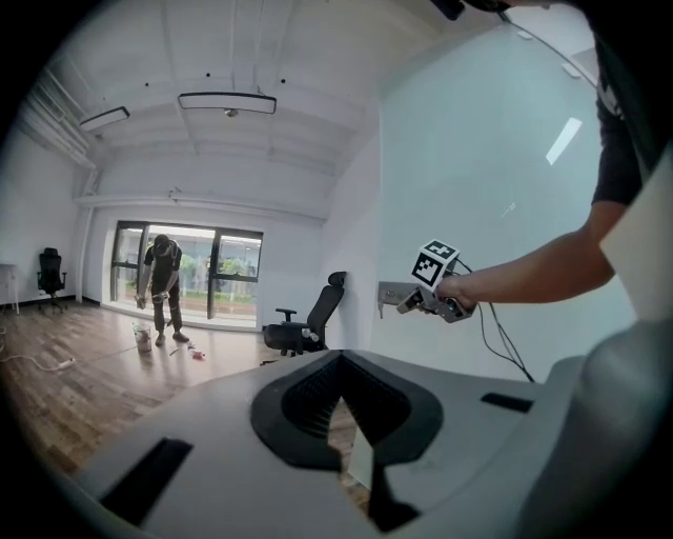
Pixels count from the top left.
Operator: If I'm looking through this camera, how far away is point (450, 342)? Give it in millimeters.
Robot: 374 millimetres
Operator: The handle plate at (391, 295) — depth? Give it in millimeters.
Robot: 535 millimetres
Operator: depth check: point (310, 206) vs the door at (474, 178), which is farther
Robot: Point (310, 206)
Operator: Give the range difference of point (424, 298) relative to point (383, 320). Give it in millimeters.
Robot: -292 millimetres
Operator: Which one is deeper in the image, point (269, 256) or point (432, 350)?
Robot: Point (269, 256)
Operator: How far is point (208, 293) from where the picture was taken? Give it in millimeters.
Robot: 2546 millimetres
